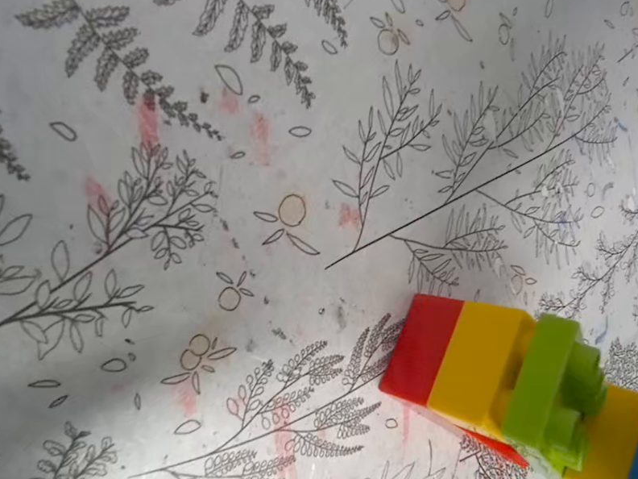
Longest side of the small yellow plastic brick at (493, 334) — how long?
Around 3.2 cm
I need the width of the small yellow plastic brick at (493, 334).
Around 2.0 cm
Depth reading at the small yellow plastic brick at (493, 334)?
Around 14.7 cm
